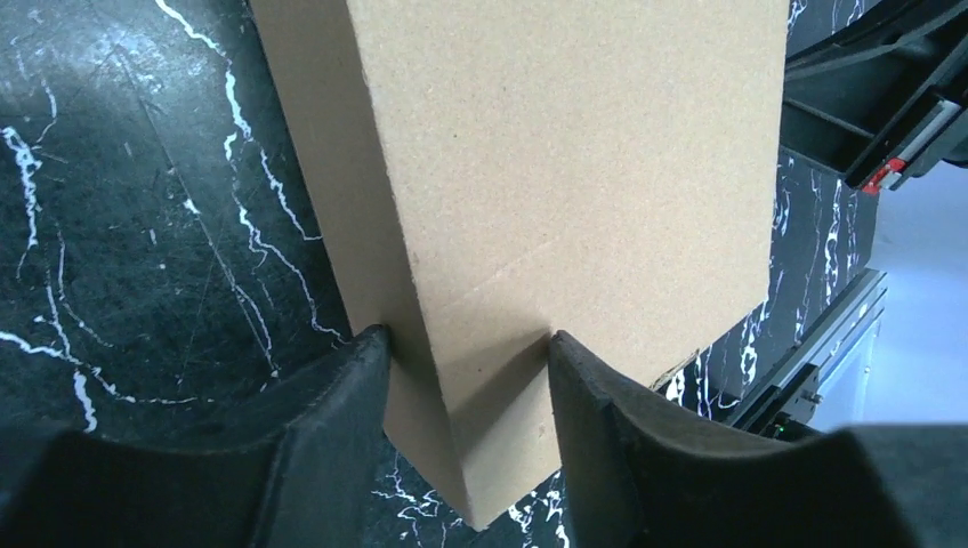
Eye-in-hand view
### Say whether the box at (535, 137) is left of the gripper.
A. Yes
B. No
B

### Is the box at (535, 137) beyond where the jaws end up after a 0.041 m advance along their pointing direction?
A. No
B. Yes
A

